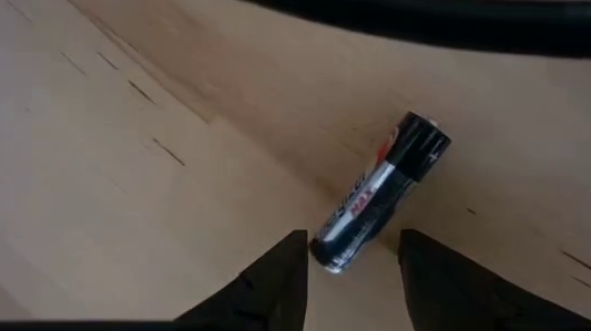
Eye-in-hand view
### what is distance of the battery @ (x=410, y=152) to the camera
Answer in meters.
Around 0.094 meters

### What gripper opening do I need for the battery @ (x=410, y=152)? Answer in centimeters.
Around 1.3 centimeters

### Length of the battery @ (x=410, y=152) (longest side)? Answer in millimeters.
Around 51 millimeters

